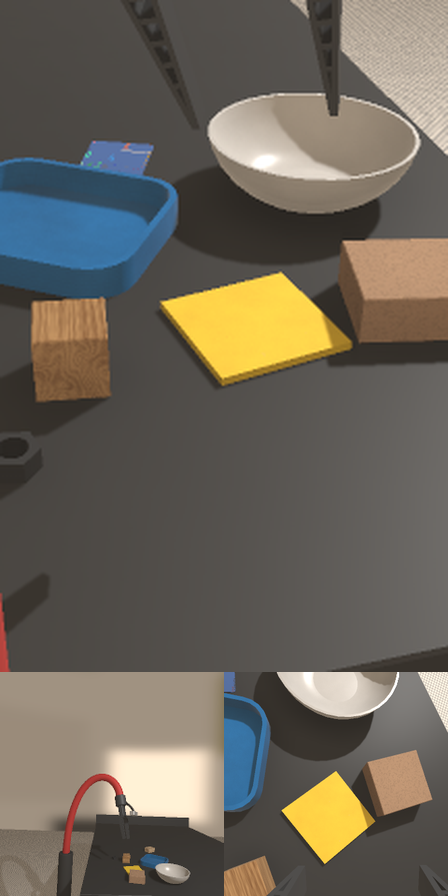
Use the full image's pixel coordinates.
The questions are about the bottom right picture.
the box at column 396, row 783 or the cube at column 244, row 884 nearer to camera The cube.
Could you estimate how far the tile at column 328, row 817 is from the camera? Roughly 11.1 inches.
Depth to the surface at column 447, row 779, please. Roughly 12.5 inches.
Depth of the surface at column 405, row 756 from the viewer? Roughly 11.1 inches.
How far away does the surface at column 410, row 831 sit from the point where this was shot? Roughly 11.6 inches.
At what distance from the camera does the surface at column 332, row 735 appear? Roughly 12.4 inches.
